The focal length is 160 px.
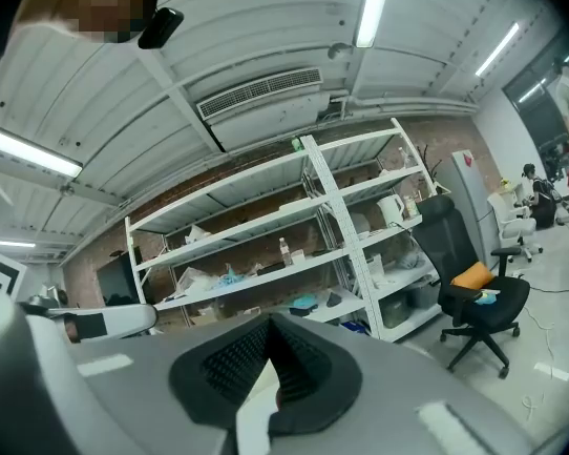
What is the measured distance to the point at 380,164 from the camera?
1737mm

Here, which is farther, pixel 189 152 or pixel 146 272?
pixel 189 152

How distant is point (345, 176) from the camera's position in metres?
1.81

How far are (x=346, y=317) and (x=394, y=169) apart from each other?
187.0 cm

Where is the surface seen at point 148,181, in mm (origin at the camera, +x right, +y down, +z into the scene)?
(-2067, -744, 1904)

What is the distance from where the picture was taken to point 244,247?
174.4 centimetres

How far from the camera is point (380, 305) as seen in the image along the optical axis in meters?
1.14

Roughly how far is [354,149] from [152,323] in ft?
5.69

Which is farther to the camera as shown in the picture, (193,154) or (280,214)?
(193,154)

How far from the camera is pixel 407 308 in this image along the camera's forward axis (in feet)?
3.60

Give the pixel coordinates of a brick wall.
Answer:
(438, 143)

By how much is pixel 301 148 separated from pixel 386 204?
33.62 inches

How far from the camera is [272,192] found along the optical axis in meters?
1.77

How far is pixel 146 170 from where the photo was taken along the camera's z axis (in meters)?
1.75

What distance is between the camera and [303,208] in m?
1.14

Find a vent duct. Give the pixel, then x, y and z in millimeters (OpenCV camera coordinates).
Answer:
(257,90), at (-226, -1298, 1235)

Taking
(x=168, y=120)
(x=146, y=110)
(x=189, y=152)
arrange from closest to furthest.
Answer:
1. (x=146, y=110)
2. (x=168, y=120)
3. (x=189, y=152)

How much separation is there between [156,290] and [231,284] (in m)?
1.56

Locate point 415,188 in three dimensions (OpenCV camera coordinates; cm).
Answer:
(167.9, -50.9, 172.8)
